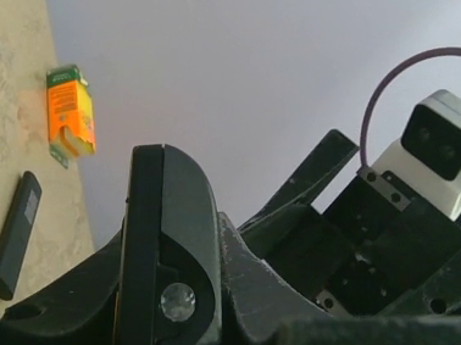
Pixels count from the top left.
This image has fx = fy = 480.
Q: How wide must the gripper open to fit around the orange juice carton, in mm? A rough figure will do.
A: Approx. 69 mm.
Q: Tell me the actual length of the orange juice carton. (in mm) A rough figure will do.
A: Approx. 138 mm.
